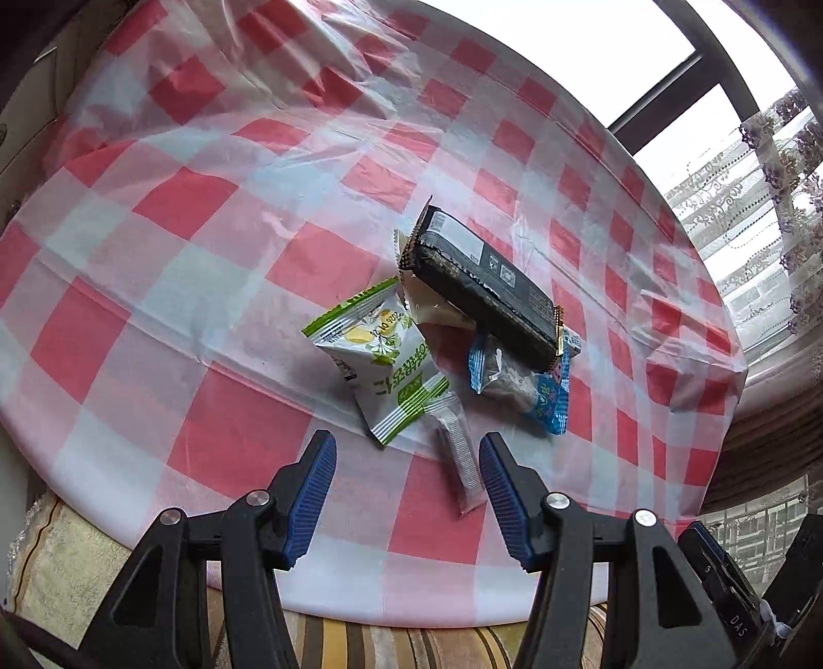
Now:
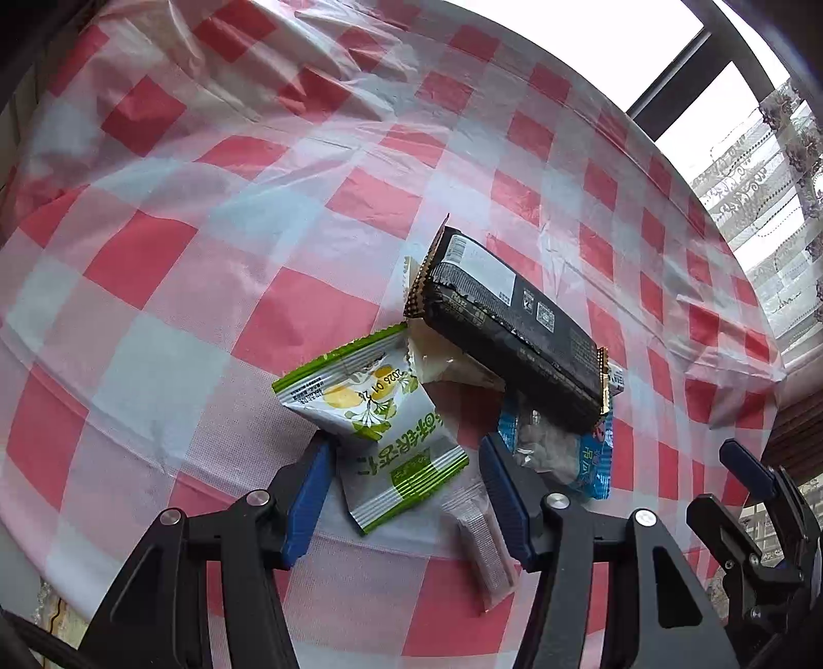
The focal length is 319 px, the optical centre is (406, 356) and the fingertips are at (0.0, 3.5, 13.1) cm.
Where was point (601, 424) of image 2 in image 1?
[557, 368]
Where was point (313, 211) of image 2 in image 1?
[330, 184]
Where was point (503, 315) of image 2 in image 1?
[473, 270]
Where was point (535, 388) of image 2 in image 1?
[500, 329]
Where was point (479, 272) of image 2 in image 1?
[455, 239]
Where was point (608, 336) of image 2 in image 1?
[569, 310]
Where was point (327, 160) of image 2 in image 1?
[341, 147]
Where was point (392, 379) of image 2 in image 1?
[393, 319]
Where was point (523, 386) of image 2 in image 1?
[492, 329]
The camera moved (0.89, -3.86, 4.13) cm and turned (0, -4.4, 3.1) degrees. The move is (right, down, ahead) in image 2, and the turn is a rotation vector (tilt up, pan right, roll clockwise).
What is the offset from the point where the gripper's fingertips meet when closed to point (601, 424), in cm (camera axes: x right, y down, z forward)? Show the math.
Match in image 1: (557, 368)
Lens distortion: too large to triangulate
Estimated depth ≈ 16.4 cm
Right of the camera ≈ 11.9 cm
Down from the camera ≈ 4.1 cm
From the fingertips = (right, down, depth) − fingertips = (11.9, 4.1, 16.4) − (0.0, 3.5, 13.1) = (11.9, 0.6, 3.3) cm
Between the fingers? no
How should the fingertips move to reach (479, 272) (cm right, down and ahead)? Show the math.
Match in image 1: (455, 239)
Lens distortion: too large to triangulate
Estimated depth ≈ 14.0 cm
Right of the camera ≈ 3.4 cm
Down from the camera ≈ -3.9 cm
From the fingertips = (right, down, depth) − fingertips = (3.4, -3.9, 14.0) − (0.0, 3.5, 13.1) = (3.4, -7.4, 0.9) cm
Between the fingers? no
